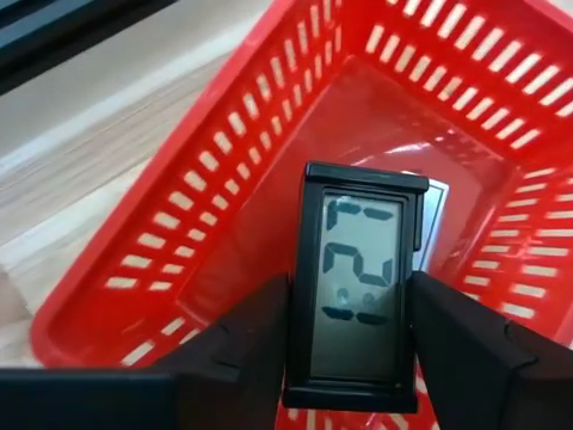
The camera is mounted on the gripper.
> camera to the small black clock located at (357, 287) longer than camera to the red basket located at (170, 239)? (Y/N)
N
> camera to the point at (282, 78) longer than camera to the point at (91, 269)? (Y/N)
Y
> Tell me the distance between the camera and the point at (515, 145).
~6 inches
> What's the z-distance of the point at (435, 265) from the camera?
~6 inches
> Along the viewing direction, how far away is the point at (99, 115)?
~6 inches
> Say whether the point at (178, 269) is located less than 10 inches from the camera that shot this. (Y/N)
Y
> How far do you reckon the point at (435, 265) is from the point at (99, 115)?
~6 inches
